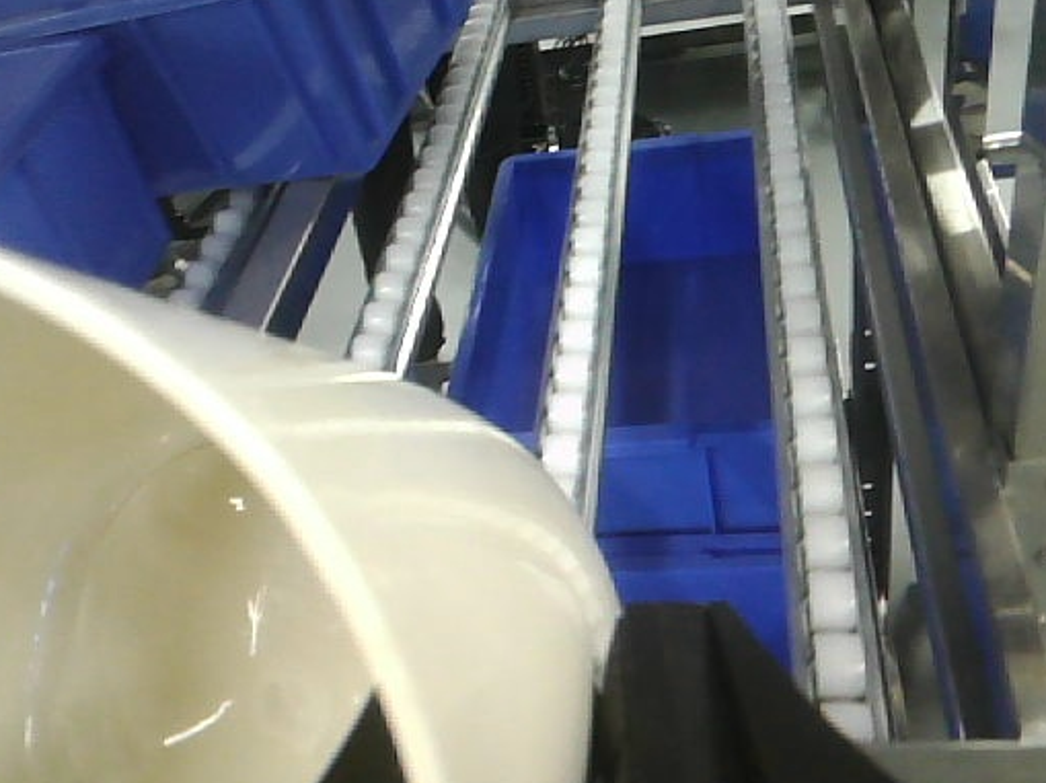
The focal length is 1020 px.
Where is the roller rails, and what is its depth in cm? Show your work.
Pixel: (586, 251)
Edge pixels: (567, 239), (620, 244)
Span in the image = √((620 − 567)² + (244 − 239)²) = 53 px
Physical span ≈ 4.0 cm
Depth = focal length × physical span ÷ span in the image = 1020 × 4.0 ÷ 53 = 77.0 cm
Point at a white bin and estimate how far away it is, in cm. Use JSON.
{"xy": [218, 623], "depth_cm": 17.0}
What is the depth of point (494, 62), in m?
1.024
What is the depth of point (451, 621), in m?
0.081
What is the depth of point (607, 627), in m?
0.122
